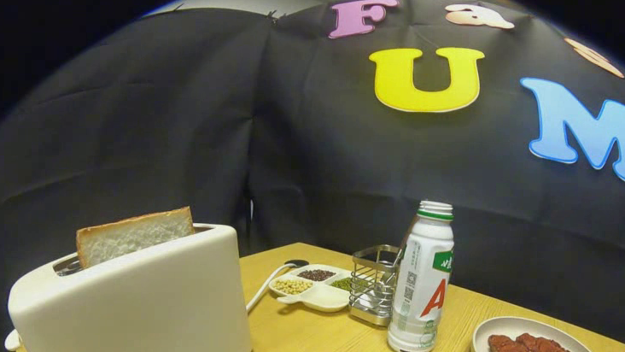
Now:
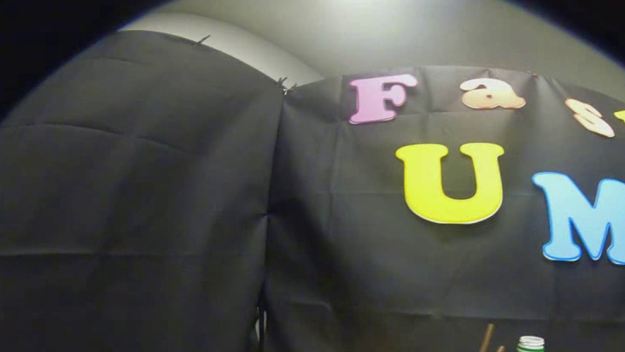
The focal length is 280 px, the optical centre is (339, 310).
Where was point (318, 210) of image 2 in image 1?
[294, 108]
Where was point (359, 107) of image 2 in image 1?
[339, 24]
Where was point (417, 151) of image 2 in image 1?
[391, 54]
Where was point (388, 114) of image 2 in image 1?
[366, 28]
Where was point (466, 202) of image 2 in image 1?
[438, 93]
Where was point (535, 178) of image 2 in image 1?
[524, 81]
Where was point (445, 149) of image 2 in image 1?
[419, 51]
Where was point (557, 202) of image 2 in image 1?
[549, 105]
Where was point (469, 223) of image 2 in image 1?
[440, 112]
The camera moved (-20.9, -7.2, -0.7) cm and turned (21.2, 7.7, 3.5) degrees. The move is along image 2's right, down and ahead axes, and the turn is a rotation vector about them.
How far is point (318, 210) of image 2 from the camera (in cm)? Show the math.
Same point in image 1: (294, 108)
Lens distortion: too large to triangulate
Depth by eye ≈ 84.5 cm
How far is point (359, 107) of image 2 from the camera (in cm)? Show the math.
Same point in image 1: (339, 24)
Lens distortion: too large to triangulate
Depth by eye ≈ 78.3 cm
